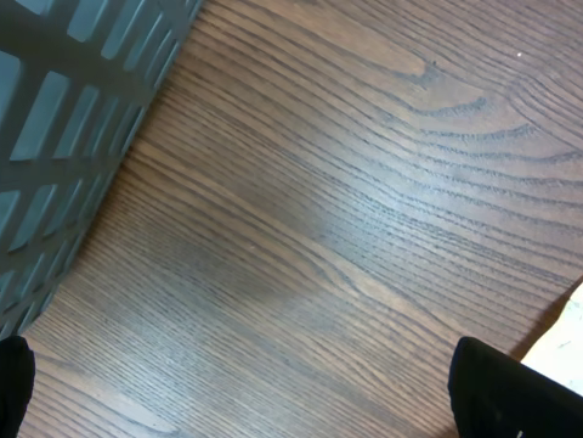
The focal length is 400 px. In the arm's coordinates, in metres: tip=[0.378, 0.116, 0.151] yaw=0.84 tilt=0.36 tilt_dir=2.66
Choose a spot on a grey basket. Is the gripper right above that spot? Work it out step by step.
Grey basket: at (33, 141)
Going straight down, the gripper lands at: (258, 246)
Offset right in the image: about -0.063 m
Offset up in the image: about 0.054 m
Image right, in the arm's axes = (cos(yaw), sin(yaw)) = (cos(0.84), sin(0.84)) = (0.667, 0.745)
Image up, in the arm's axes = (-sin(yaw), cos(yaw)) = (-0.745, 0.667)
Move = offset right * image right + offset up * image up = -0.063 * (0.667, 0.745) + 0.054 * (-0.745, 0.667) = (-0.082, -0.011) m
Goal = tip + move = (0.378, 0.116) + (-0.082, -0.011) = (0.296, 0.105) m
Length of the move = sqrt((-0.082)^2 + (-0.011)^2) = 0.083 m
Lined up (within 0.02 m)? 0.083 >= 0.02, so no
